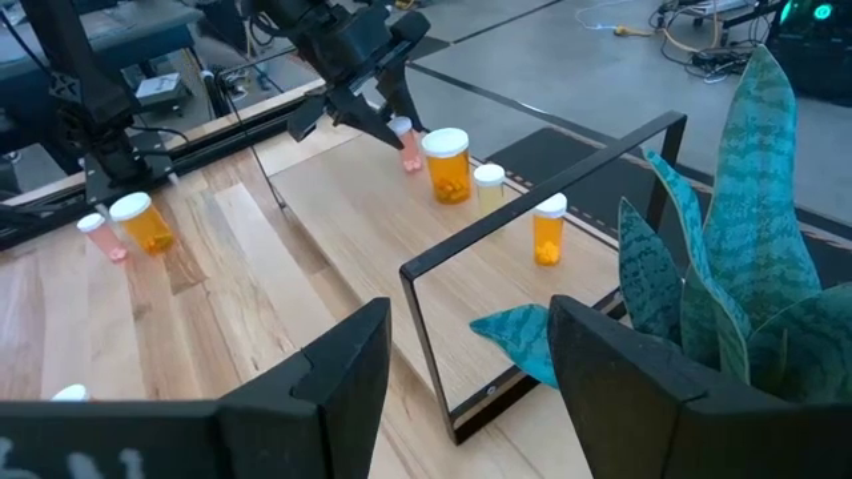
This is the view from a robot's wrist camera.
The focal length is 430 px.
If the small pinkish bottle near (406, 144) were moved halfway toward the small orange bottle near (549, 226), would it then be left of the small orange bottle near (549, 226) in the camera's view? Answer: Yes.
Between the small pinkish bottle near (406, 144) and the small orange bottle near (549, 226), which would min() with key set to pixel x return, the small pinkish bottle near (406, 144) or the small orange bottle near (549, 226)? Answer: The small pinkish bottle.
